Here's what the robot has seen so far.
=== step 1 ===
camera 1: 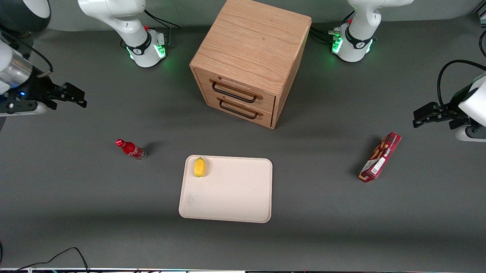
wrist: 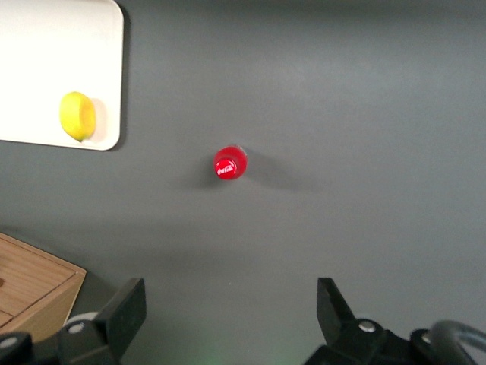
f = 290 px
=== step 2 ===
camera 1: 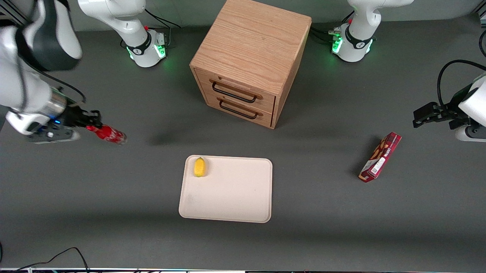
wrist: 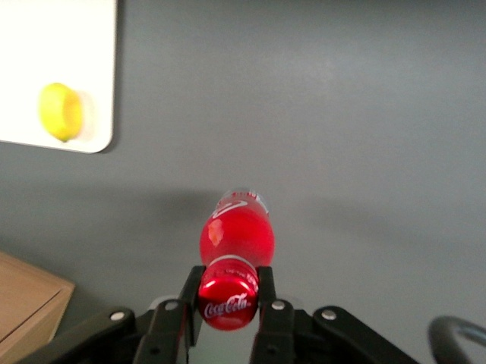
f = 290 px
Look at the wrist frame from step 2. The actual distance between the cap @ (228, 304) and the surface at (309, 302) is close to 45 centimeters.
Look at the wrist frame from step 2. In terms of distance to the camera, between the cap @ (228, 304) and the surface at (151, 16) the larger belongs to the surface at (151, 16).
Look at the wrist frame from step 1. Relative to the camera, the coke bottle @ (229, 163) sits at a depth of 41 centimeters.
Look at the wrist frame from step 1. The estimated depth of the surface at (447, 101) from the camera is 54 centimeters.
